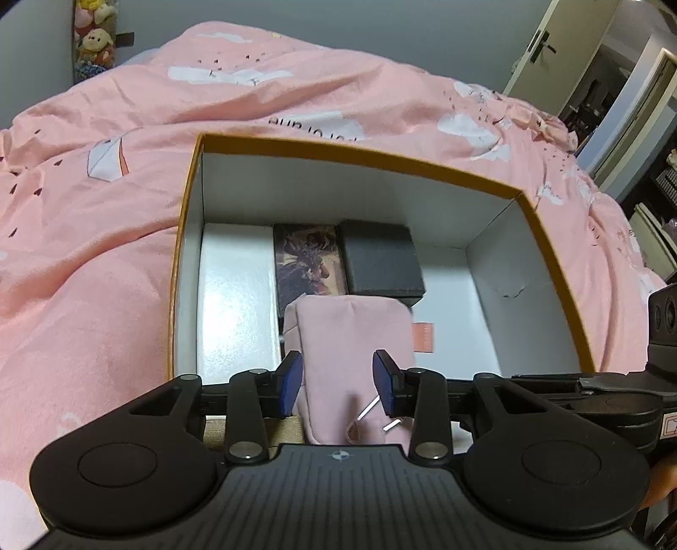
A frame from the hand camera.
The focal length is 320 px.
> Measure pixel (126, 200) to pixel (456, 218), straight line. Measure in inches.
12.0 in
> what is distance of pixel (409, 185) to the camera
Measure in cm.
24.8 cm
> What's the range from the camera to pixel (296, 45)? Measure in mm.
731 mm
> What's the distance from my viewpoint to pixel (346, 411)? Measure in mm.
176 mm
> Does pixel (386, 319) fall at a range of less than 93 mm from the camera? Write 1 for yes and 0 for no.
0
